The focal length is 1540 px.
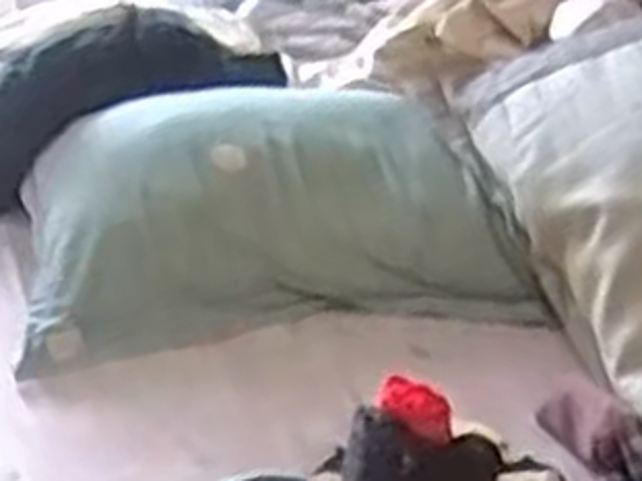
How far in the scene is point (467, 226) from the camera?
1655 mm

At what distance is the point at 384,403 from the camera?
1299mm

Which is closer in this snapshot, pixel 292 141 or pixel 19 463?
pixel 19 463

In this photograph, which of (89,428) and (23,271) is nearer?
(89,428)

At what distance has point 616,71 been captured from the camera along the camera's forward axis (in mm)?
1630

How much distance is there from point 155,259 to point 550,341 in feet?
1.349

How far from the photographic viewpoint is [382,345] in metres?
1.569

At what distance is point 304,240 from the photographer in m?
1.643

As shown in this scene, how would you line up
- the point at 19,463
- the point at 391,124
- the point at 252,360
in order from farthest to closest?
the point at 391,124
the point at 252,360
the point at 19,463

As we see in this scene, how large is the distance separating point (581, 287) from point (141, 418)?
1.506 ft

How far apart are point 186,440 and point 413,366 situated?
250 millimetres

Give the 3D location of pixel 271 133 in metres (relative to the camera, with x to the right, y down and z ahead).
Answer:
(-0.056, -0.120, 1.718)

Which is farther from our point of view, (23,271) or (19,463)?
(23,271)

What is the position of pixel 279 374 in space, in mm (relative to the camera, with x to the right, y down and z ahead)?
(-42, 135, 1551)

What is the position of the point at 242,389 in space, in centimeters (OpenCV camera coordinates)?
(-7.9, 14.9, 154.3)

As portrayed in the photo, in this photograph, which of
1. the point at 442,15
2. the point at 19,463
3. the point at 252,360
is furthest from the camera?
the point at 442,15

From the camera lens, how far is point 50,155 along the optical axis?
5.613 ft

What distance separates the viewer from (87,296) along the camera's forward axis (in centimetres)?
155.4

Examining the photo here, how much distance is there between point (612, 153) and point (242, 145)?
40.7 cm

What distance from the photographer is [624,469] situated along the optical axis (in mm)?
1375

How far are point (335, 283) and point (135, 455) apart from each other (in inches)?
12.41

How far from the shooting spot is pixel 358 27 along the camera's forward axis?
211.9cm

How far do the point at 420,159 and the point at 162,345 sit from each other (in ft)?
1.191
